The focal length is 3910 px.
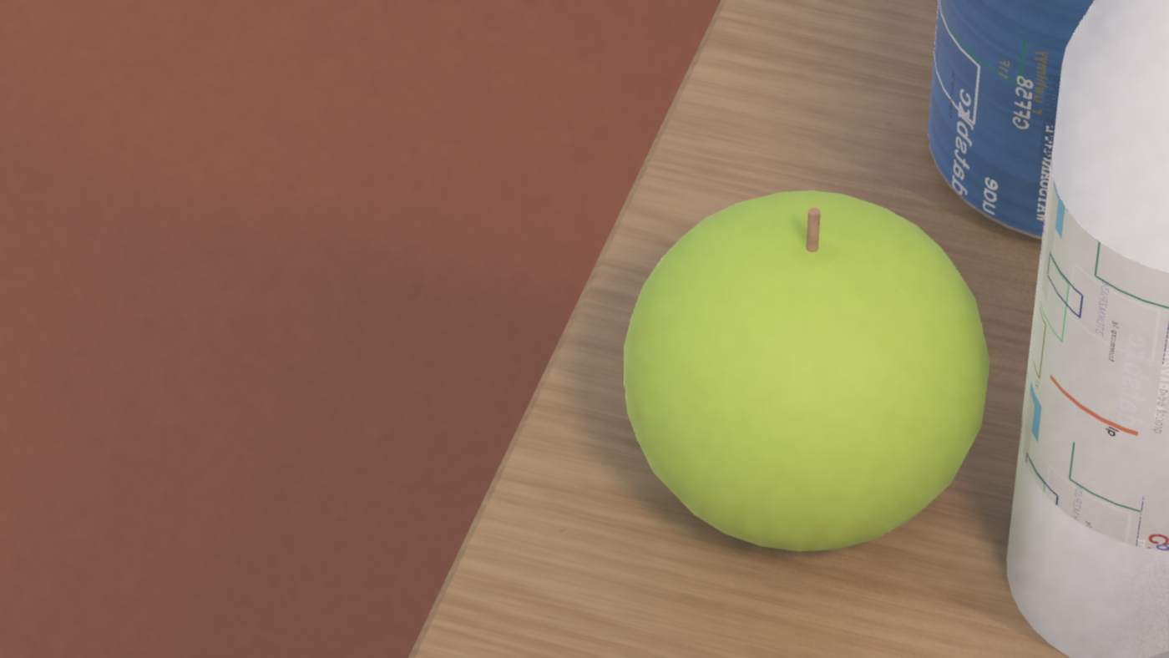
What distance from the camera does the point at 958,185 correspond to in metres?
0.90

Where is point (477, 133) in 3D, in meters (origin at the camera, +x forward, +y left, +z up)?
(2.097, 0.058, 0.105)

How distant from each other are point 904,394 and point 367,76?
1.36m

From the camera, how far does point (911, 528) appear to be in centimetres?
83.7

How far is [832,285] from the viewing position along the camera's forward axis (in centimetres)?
79.0

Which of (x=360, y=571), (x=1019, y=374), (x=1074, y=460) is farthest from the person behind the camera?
(x=360, y=571)

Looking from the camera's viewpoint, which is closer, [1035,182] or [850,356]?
[850,356]

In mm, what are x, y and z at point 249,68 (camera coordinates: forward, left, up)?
(2135, 183, 143)

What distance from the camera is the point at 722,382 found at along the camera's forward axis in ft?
2.58

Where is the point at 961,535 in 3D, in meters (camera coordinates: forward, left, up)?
(0.835, -0.081, -0.044)

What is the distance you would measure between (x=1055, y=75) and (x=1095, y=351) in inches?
4.92

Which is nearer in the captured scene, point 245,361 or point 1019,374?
point 1019,374

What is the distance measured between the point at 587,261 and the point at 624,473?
3.868 feet

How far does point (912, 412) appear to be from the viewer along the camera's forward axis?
0.79 metres

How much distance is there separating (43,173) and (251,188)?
0.11 m

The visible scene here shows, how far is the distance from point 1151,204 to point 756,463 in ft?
0.37

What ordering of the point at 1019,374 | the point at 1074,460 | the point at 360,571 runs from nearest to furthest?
1. the point at 1074,460
2. the point at 1019,374
3. the point at 360,571

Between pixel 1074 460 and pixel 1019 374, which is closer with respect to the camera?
pixel 1074 460

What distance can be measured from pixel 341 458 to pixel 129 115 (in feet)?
0.93

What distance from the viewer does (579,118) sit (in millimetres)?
2105

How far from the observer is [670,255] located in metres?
0.81

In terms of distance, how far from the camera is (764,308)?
788 mm

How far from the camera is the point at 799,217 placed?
80.4 centimetres
